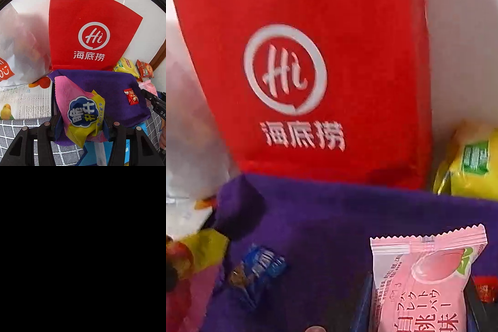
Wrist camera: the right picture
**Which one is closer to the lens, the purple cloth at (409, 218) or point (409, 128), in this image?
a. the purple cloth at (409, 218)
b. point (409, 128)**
b. point (409, 128)

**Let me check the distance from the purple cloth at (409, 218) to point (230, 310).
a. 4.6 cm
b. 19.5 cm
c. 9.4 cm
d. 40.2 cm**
b. 19.5 cm

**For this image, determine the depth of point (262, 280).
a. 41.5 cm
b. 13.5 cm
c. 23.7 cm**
c. 23.7 cm

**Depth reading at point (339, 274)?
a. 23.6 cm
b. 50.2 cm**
a. 23.6 cm

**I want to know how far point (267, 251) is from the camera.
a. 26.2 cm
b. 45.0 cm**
a. 26.2 cm

